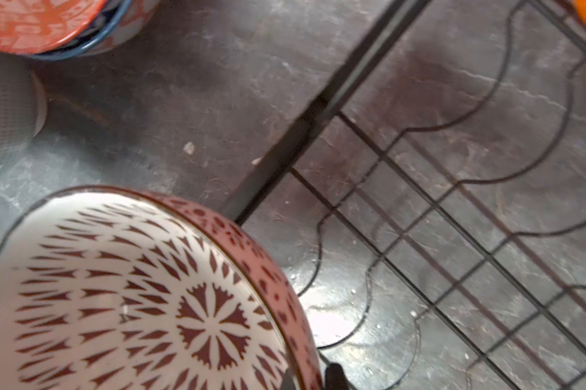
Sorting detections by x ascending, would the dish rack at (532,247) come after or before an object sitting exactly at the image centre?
after
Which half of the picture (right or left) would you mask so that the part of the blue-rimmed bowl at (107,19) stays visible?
right
